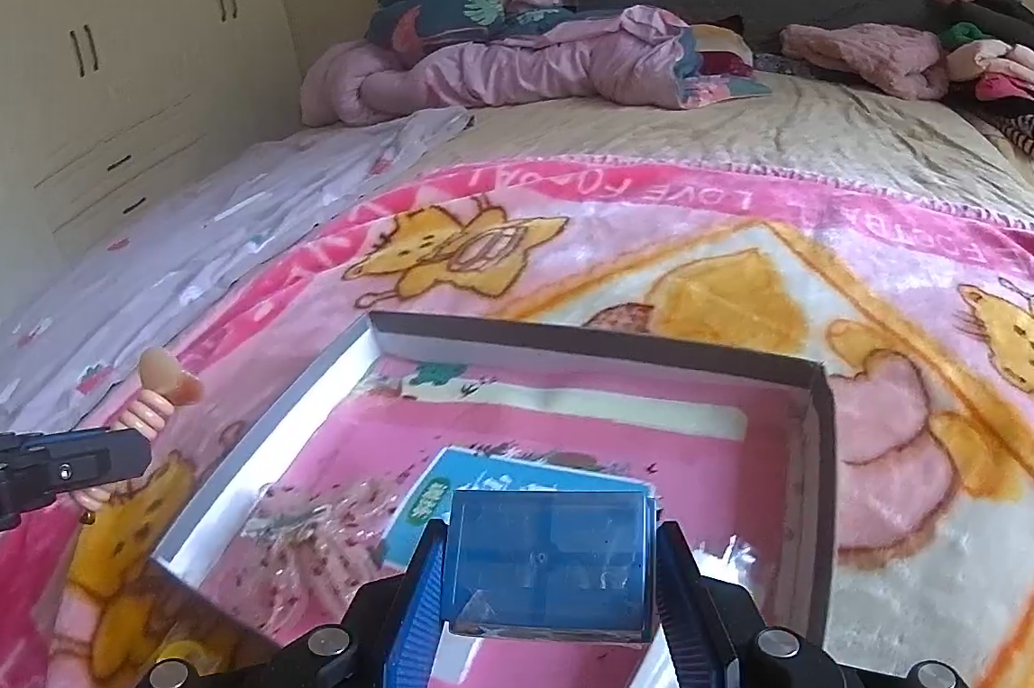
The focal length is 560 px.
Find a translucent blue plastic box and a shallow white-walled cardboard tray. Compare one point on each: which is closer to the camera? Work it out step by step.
Translucent blue plastic box: at (547, 560), depth ≈ 10.4 cm
Shallow white-walled cardboard tray: at (813, 484), depth ≈ 24.7 cm
Comparison: 10.4 < 24.7
Answer: translucent blue plastic box
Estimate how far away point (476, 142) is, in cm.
93.9
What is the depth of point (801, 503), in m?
0.252
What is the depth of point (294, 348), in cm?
42.3
